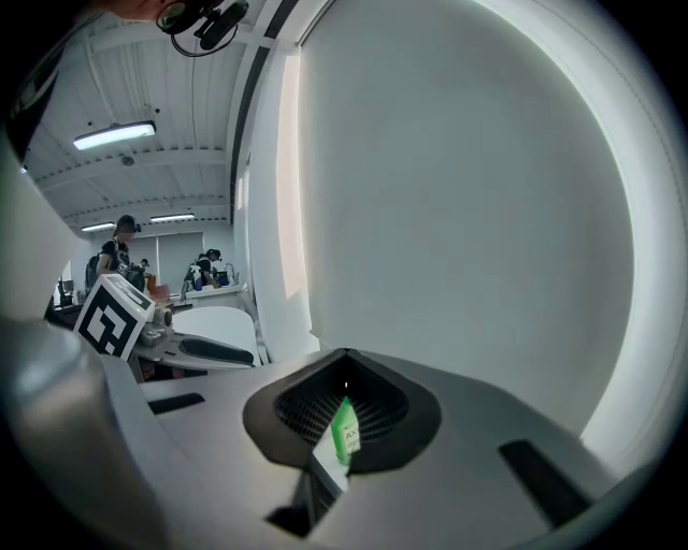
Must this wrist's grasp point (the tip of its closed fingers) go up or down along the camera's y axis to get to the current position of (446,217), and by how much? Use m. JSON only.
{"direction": "up", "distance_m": 0.132}

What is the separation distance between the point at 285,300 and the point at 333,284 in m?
0.243

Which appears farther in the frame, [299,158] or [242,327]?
[242,327]

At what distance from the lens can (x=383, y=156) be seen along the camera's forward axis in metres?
0.265

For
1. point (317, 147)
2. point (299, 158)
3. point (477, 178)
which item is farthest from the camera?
point (299, 158)

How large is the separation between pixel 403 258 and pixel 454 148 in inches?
7.35

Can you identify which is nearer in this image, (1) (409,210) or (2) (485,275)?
(2) (485,275)

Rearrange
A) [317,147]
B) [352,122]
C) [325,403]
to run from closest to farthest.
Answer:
1. [325,403]
2. [352,122]
3. [317,147]

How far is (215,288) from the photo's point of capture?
120.0 cm

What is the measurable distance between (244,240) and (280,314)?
5.888 ft

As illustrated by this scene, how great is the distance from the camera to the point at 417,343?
0.853 feet

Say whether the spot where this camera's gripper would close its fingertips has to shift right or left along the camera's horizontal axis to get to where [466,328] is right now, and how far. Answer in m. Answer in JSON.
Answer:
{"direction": "right", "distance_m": 0.177}

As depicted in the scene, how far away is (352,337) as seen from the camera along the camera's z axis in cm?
42.0

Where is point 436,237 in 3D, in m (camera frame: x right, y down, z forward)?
(0.133, -0.052, 0.216)

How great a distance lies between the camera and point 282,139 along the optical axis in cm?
55.0

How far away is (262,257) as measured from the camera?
0.545 meters

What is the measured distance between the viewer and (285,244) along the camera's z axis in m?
0.583

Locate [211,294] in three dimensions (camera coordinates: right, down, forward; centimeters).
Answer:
(-115.9, 18.4, 115.3)

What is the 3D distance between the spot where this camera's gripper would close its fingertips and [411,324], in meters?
0.208

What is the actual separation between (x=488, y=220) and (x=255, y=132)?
97.7 cm

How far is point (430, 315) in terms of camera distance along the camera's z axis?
238mm

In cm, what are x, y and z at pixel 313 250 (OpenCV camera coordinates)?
(-11.2, -7.7, 54.3)

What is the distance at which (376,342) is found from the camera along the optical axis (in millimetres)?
346

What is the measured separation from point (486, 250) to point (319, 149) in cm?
52.5

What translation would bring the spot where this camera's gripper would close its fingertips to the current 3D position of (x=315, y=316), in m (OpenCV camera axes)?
(-0.108, 0.108, 0.485)
